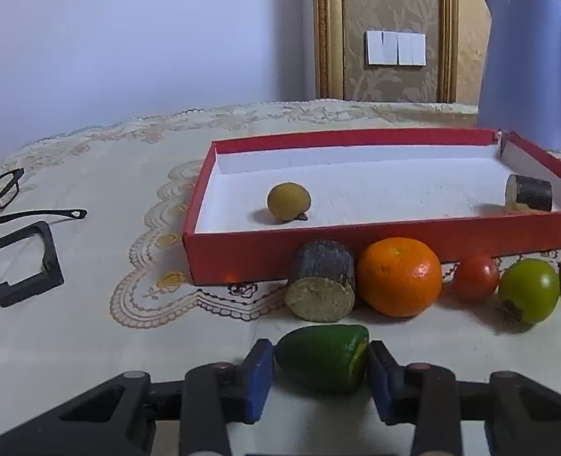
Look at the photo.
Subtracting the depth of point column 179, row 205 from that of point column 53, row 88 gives fifty centimetres.
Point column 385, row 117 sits fifty-eight centimetres from the camera.
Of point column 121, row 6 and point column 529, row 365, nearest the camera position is point column 529, row 365.
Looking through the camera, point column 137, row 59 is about eighty-six centimetres away.
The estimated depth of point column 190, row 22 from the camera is eighty-six centimetres.
